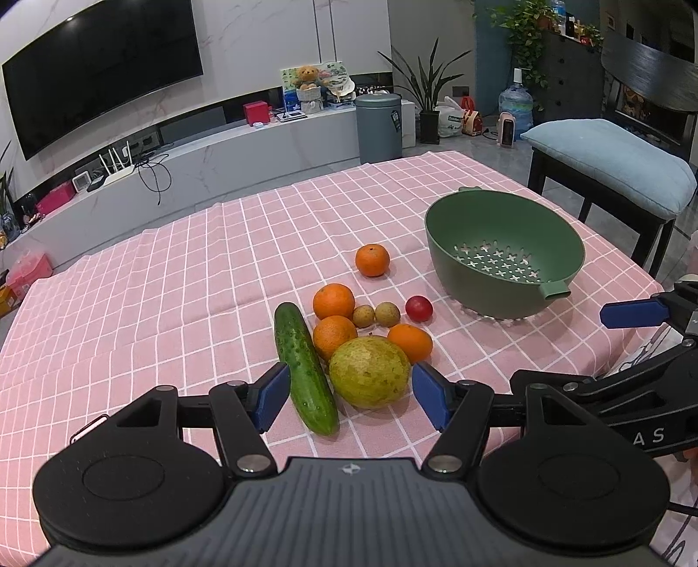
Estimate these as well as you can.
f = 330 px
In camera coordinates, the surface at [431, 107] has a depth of 73.4 in.
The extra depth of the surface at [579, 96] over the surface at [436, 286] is 62.9 in.
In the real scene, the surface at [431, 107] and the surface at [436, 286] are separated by 77.2 in, point to point.
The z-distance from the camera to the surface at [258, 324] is 14.7 in.
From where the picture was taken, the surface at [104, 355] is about 13.8 in away.
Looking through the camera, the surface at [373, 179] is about 25.3 in away.
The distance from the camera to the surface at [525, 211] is 15.3 in.
